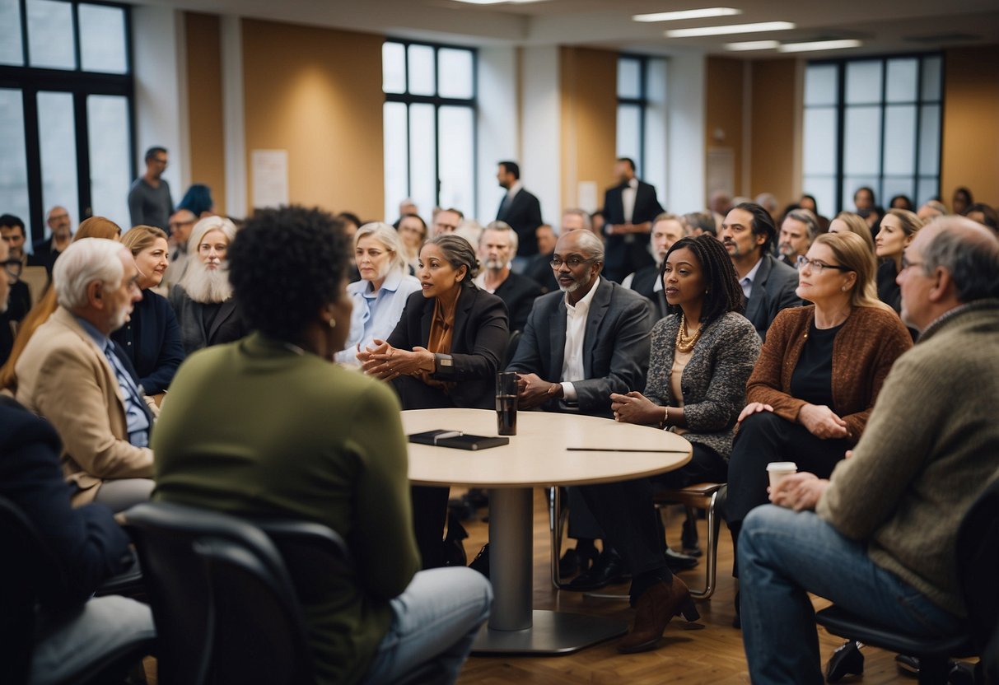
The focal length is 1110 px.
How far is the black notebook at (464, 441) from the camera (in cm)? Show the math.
Endpoints: (408, 435), (505, 445)
Actual span ~ 30.0 cm
Span in the image = sqrt((505 - 408)**2 + (445 - 435)**2) = 98 px
Distance from the camera = focal length * actual span / span in the image = 1110 * 30.0 / 98 = 339.8 cm
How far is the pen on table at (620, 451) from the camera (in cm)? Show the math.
Endpoints: (566, 449), (689, 451)
Actual span ~ 37.3 cm
Span in the image = sqrt((689 - 566)**2 + (451 - 449)**2) = 123 px
Distance from the camera = focal length * actual span / span in the image = 1110 * 37.3 / 123 = 336.6 cm
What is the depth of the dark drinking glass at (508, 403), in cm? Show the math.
Endpoints: (508, 372), (505, 436)
Actual span ~ 20.9 cm
Span in the image = sqrt((508 - 505)**2 + (436 - 372)**2) = 64 px
Distance from the camera = focal length * actual span / span in the image = 1110 * 20.9 / 64 = 362.5 cm
